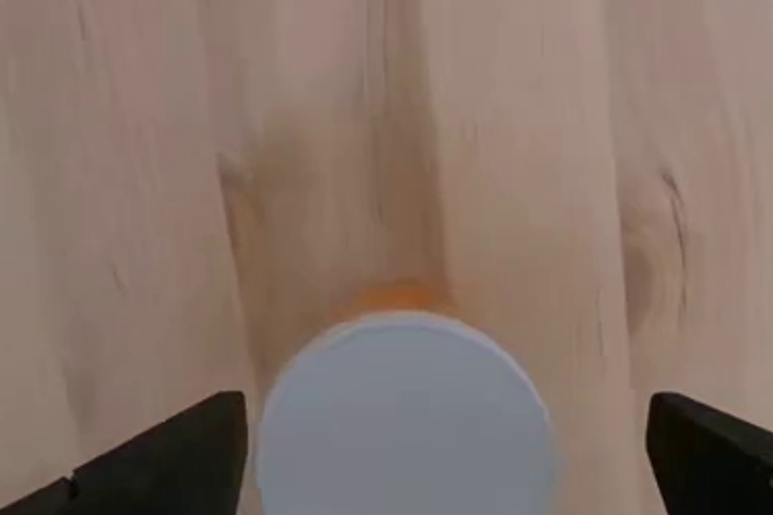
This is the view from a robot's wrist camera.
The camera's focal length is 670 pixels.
### how far left-right is the orange bottle relative to the hand
9 mm to the left

